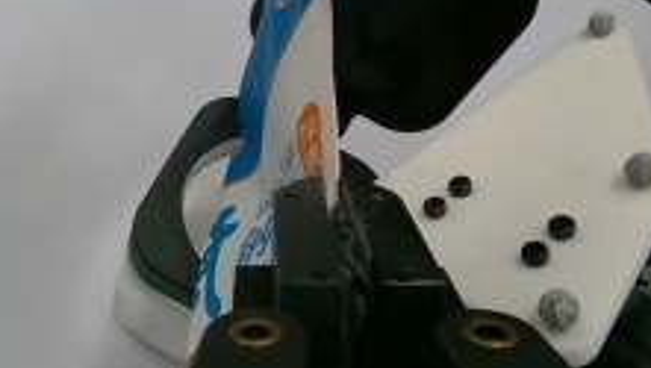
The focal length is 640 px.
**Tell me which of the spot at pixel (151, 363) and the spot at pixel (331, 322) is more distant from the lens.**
the spot at pixel (151, 363)

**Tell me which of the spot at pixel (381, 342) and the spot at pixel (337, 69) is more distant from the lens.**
the spot at pixel (337, 69)

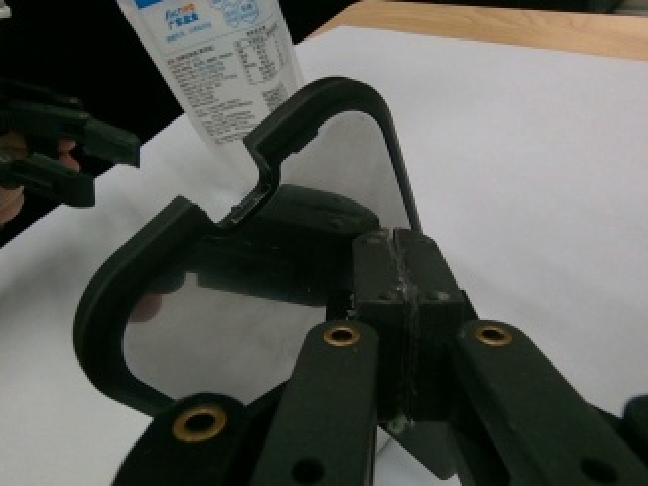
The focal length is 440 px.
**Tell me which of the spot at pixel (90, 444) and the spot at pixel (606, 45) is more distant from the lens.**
the spot at pixel (606, 45)

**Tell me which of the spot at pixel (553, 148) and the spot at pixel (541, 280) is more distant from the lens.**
the spot at pixel (553, 148)

